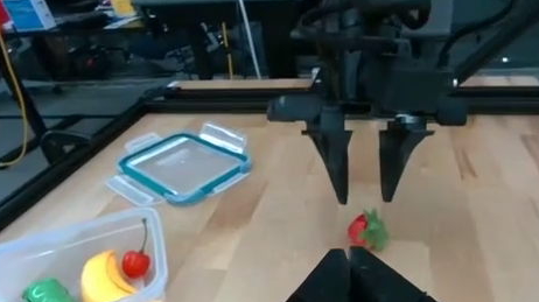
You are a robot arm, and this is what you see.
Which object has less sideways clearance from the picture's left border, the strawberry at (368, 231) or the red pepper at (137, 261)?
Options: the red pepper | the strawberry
the red pepper
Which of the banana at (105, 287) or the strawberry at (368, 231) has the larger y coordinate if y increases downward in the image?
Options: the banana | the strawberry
the banana
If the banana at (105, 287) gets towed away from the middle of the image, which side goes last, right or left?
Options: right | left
right
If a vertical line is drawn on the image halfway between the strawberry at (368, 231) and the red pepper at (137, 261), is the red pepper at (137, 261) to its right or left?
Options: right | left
left
